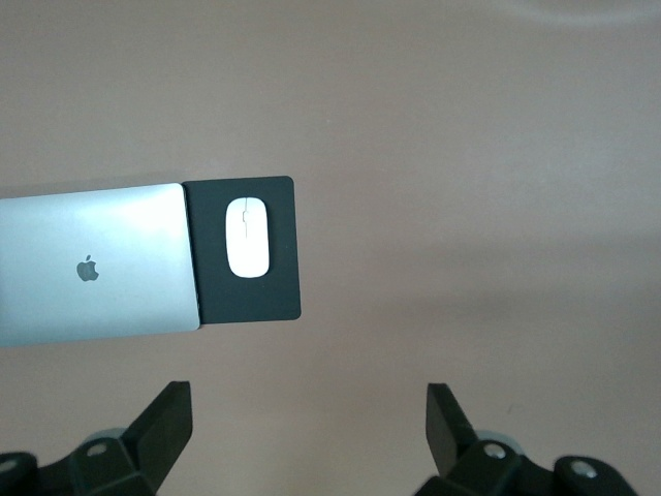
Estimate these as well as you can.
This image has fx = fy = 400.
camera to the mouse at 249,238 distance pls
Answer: 56.9 cm
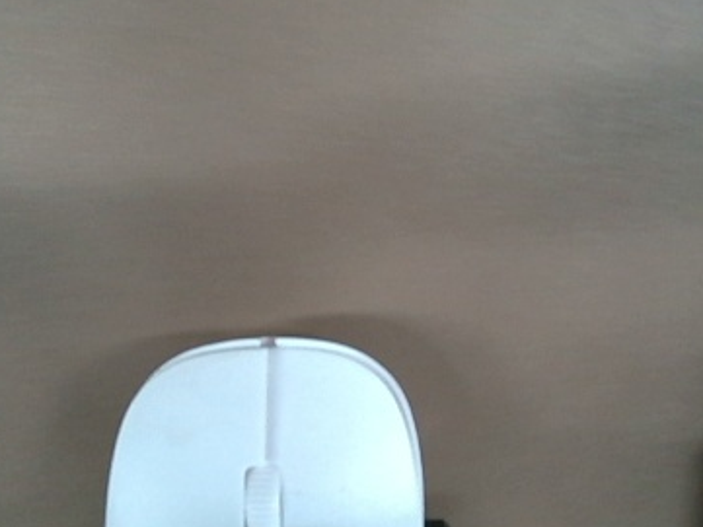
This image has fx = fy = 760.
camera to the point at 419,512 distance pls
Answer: 13.2 cm
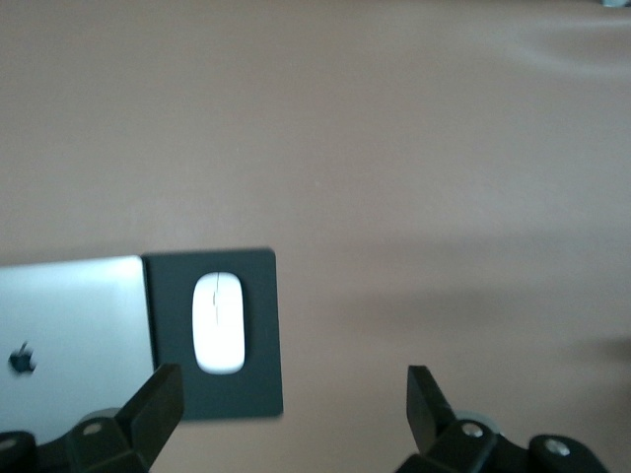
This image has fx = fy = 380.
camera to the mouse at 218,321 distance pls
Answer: 44.8 cm
